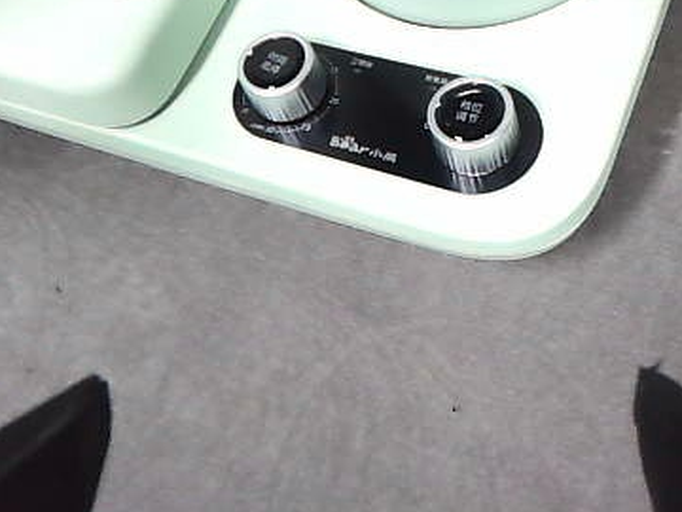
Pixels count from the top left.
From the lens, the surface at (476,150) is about 31.3 cm away.
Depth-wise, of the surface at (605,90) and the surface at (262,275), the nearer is the surface at (605,90).
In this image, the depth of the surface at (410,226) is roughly 32.9 cm.
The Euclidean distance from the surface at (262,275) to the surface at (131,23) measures 12.5 cm.
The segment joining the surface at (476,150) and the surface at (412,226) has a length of 3.9 cm.
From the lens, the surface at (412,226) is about 32.8 cm away.
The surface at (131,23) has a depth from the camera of 35.9 cm.
